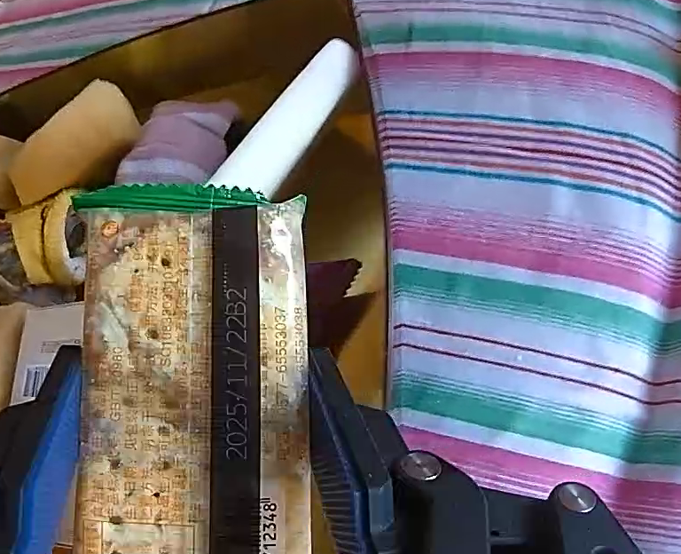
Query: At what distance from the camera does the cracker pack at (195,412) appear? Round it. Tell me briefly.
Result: That's 11 cm.
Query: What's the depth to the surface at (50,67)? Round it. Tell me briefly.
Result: That's 36 cm.
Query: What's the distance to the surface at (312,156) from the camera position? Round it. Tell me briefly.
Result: The surface at (312,156) sits about 26 cm away.
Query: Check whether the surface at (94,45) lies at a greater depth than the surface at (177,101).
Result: yes
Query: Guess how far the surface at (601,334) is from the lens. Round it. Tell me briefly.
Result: The depth is 19 cm.
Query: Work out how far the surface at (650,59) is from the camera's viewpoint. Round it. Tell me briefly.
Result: Around 23 cm.
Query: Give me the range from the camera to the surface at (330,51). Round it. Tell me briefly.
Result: Around 21 cm.
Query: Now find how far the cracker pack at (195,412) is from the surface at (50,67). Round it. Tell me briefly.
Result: That's roughly 38 cm.
